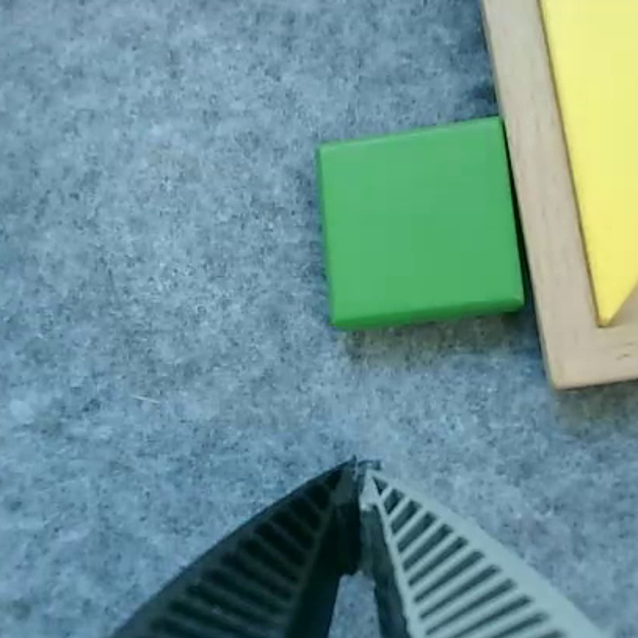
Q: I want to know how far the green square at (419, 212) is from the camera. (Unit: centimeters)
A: I'd say 12.4 centimeters.
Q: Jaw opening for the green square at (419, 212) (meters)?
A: I'd say 0.033 meters.
